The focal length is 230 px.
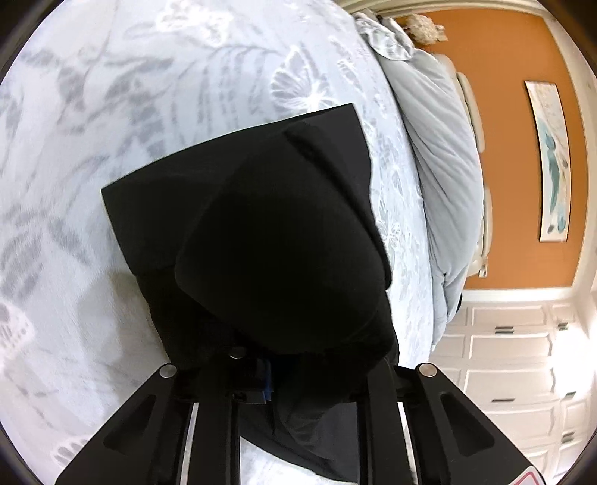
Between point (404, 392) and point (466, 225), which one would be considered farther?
point (466, 225)

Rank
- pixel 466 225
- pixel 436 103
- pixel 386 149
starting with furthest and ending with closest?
pixel 466 225
pixel 436 103
pixel 386 149

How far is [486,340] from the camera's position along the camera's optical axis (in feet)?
5.05

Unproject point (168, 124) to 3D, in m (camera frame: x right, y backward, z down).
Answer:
(-0.074, -0.102, -0.072)

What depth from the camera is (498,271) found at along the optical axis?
5.588 feet

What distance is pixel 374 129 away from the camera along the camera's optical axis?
0.37 metres

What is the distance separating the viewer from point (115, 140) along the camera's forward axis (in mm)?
79

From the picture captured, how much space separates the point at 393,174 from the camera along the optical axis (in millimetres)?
455

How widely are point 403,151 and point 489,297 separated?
7.604ft

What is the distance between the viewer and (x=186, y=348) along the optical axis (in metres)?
0.10

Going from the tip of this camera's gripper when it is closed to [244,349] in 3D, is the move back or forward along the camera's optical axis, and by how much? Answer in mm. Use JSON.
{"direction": "back", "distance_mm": 47}

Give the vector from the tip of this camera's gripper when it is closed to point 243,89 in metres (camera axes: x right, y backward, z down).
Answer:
(-0.042, -0.012, -0.158)

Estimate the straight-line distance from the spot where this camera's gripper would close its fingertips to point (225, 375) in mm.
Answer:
68

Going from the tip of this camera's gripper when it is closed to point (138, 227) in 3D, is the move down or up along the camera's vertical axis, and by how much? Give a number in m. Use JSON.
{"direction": "up", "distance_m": 0.046}

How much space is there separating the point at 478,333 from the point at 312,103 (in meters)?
2.46

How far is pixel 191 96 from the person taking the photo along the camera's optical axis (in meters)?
0.11

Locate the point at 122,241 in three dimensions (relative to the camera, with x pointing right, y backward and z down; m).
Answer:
(-0.083, -0.086, -0.004)

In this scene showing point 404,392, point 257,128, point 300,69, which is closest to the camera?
point 404,392

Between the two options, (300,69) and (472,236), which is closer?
(300,69)

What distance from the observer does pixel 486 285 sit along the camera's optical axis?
1851 millimetres

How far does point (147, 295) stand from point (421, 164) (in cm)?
87.6

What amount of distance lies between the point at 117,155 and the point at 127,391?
0.12 metres

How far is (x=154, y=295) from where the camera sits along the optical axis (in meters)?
0.10

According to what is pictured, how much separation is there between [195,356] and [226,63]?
0.20m

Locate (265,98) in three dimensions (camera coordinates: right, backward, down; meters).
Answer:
(-0.028, -0.161, -0.127)

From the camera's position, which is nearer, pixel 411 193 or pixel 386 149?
pixel 386 149

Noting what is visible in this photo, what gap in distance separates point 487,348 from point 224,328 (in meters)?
2.39
